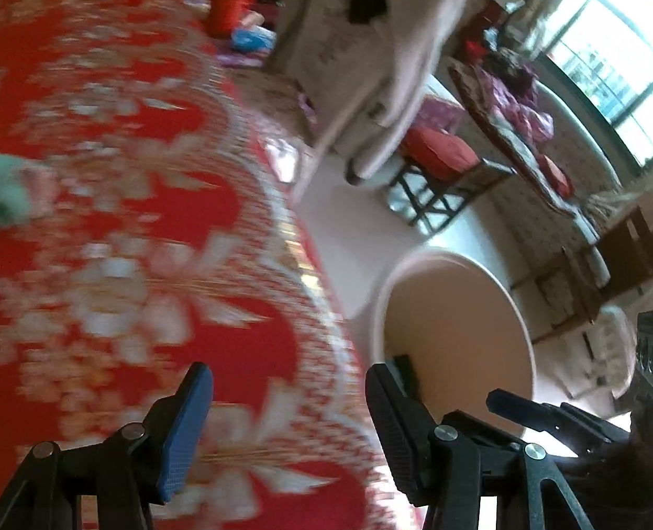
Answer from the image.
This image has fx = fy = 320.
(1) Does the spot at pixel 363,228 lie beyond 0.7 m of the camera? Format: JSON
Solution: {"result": true}
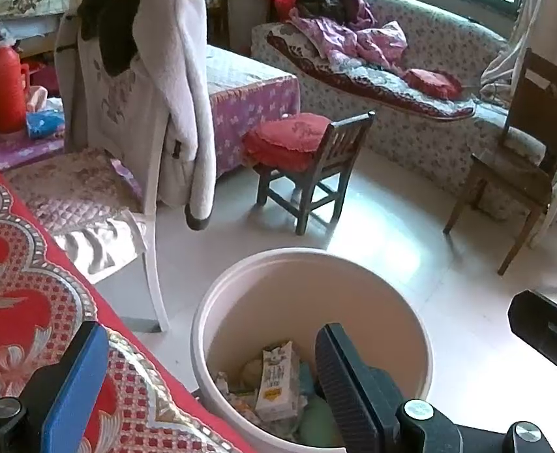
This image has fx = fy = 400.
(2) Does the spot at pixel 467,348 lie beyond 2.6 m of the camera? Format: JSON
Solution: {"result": false}
